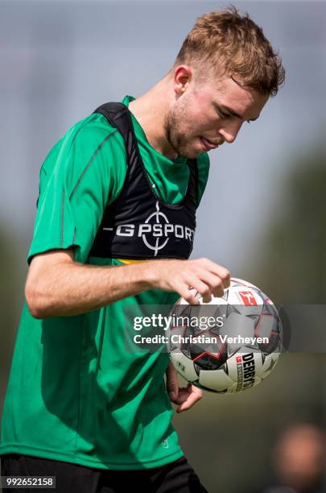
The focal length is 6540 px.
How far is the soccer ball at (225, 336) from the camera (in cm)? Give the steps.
Endpoints: (167, 333), (283, 333)
True size ~ 16.2 cm
Size in the image = 283 - 167 = 116 px
Depth = focal length * true size / size in the image = 6540 * 16.2 / 116 = 913.3 cm
